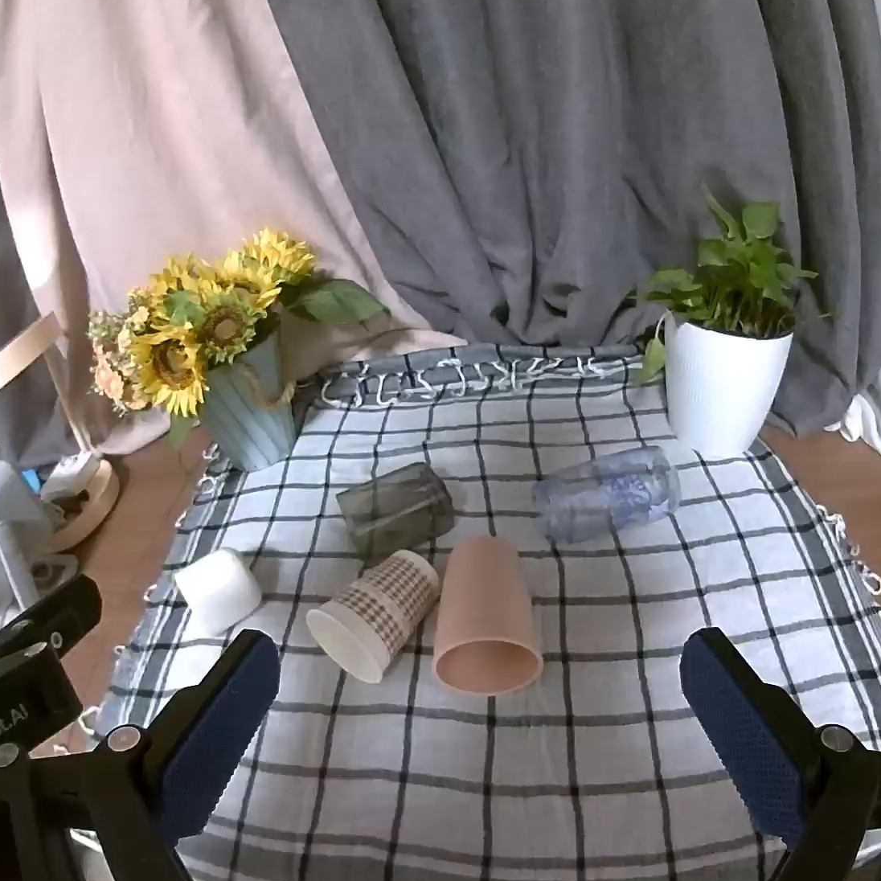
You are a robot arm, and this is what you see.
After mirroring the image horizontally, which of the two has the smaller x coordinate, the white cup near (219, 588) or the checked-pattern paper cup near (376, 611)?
The checked-pattern paper cup
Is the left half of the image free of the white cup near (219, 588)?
No
